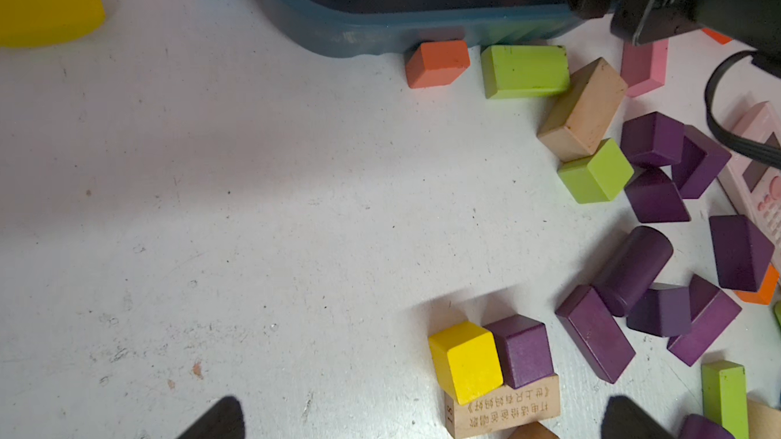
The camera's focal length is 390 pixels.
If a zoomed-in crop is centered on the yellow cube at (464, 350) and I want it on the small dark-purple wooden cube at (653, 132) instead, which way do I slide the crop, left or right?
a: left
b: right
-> b: right
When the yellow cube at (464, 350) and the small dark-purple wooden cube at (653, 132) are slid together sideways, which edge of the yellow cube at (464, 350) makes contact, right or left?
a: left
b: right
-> b: right
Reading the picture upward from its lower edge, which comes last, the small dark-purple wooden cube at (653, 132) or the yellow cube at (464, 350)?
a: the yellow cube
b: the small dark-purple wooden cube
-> b: the small dark-purple wooden cube
